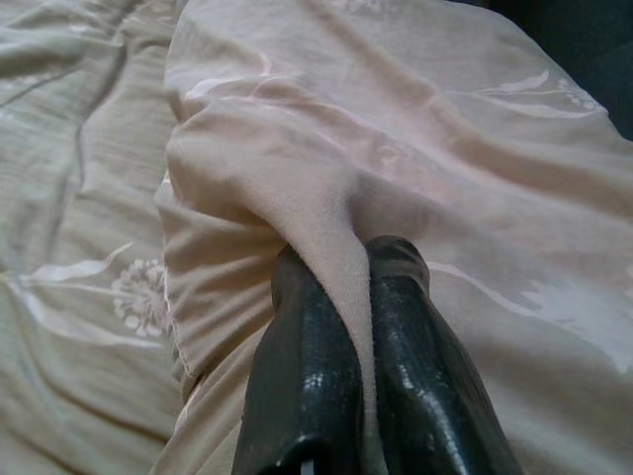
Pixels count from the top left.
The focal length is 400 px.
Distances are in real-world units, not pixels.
> how far is it point column 27, row 145 to point column 376, row 321
Tell me briefly.
roughly 37.8 cm
> Determine whether point column 343, row 280 or point column 26, row 237 is closer to the camera. Tell me briefly.
I'd say point column 343, row 280.
> Kindly provide the distance between point column 85, row 438 and point column 151, row 300. Tell me briefly.
9.6 cm
